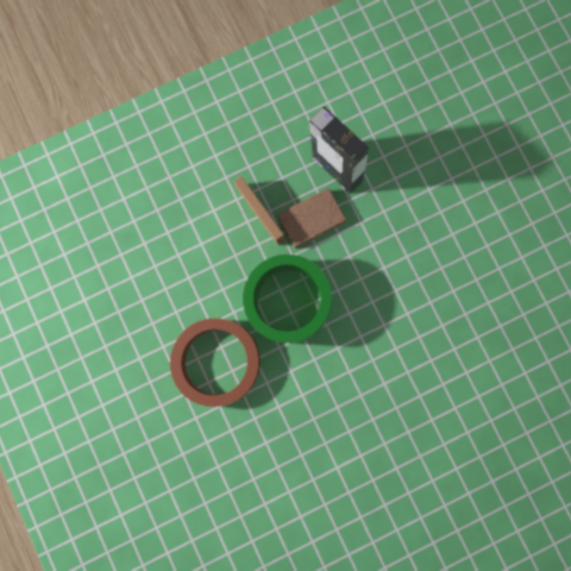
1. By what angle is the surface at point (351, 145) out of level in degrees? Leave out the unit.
0
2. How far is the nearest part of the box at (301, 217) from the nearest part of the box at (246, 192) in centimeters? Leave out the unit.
0.5
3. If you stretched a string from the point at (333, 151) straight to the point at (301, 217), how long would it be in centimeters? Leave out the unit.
10.6
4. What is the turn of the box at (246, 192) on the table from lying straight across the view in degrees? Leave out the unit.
55
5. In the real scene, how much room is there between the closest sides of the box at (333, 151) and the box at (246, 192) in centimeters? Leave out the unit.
8.5
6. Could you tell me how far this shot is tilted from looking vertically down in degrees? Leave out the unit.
8
